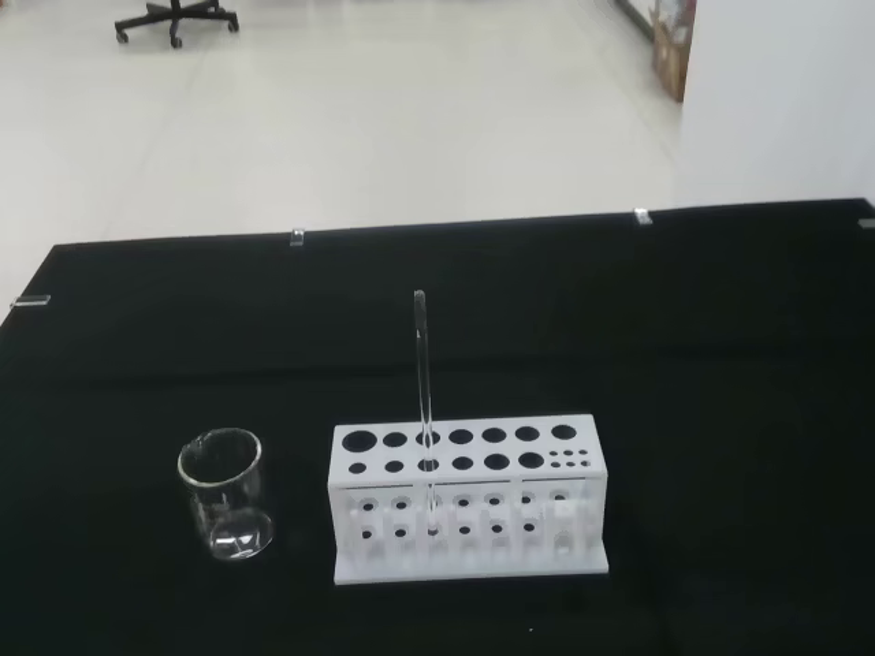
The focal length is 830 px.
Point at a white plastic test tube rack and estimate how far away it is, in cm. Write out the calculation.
Location: (521, 481)
Endpoints: (332, 504), (605, 493)
Span in the image = √((605 - 332)² + (504 - 493)²) = 273 px
Actual span ≈ 22.5 cm
Distance = focal length × actual span / span in the image = 830 × 22.5 / 273 = 68.4 cm
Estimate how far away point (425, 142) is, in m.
3.250
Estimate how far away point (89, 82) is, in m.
3.925
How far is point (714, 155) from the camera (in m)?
1.797
